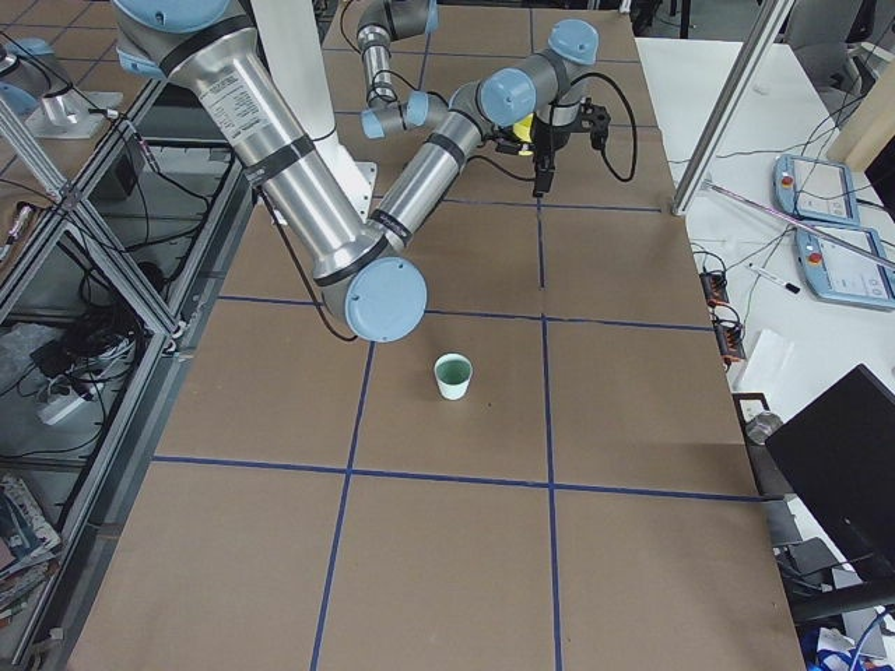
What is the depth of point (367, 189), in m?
1.471
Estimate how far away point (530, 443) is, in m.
1.059
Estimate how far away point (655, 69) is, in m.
2.078
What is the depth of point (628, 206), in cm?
146.9
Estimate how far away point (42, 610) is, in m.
1.538
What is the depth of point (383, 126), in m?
1.339
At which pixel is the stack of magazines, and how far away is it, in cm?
(30, 543), 152.2 cm
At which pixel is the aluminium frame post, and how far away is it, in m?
(768, 24), 1.016 m
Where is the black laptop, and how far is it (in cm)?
(839, 449), 82.3 cm
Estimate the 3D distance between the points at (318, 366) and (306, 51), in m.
0.683
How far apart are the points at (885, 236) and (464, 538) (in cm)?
155.1
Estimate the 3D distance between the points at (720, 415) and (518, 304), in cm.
50.3
